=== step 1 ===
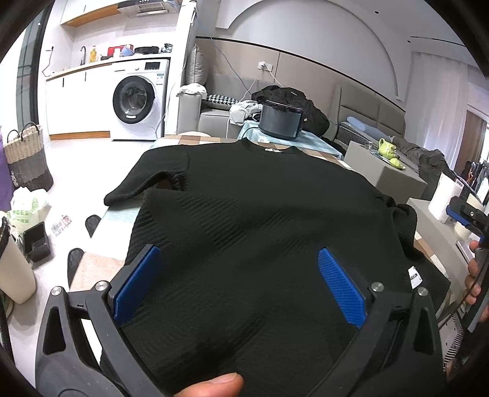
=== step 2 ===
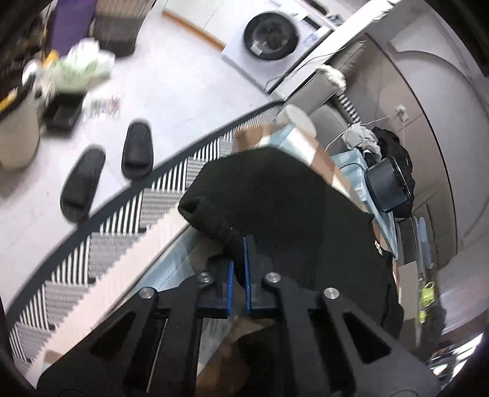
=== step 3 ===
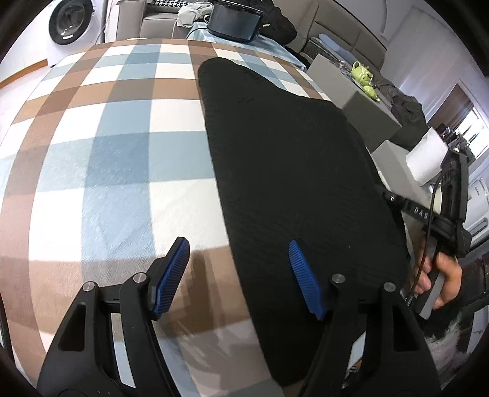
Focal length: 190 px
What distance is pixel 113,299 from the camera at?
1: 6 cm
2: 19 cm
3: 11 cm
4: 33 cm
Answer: 1: 6 cm
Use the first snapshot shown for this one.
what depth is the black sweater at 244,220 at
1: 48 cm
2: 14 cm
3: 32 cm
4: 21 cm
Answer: 3: 32 cm
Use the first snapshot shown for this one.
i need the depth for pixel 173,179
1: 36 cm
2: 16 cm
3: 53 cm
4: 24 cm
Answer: 1: 36 cm
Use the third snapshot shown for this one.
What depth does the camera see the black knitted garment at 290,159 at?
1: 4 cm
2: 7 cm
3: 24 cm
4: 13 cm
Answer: 3: 24 cm
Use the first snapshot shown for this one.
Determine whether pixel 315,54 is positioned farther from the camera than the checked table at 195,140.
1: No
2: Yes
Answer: 2: Yes
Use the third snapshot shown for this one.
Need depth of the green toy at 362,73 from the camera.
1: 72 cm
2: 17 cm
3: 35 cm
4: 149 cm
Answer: 1: 72 cm
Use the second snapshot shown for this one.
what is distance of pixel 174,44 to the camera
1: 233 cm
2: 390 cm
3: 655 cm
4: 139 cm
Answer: 4: 139 cm
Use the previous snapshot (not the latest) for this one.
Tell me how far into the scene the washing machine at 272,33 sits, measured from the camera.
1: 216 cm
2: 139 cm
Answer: 2: 139 cm
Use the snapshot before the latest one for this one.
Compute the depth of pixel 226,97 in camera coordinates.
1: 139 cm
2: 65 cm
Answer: 1: 139 cm
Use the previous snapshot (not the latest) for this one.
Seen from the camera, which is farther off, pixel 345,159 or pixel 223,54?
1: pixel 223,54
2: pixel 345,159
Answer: 1: pixel 223,54
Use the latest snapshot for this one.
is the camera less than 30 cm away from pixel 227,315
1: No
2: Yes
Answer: 2: Yes
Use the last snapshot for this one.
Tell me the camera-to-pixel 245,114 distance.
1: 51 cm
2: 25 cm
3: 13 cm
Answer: 2: 25 cm
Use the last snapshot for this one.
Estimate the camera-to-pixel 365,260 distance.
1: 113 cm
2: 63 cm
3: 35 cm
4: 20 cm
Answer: 4: 20 cm
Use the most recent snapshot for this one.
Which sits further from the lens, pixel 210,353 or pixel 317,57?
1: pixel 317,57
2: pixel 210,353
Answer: 1: pixel 317,57
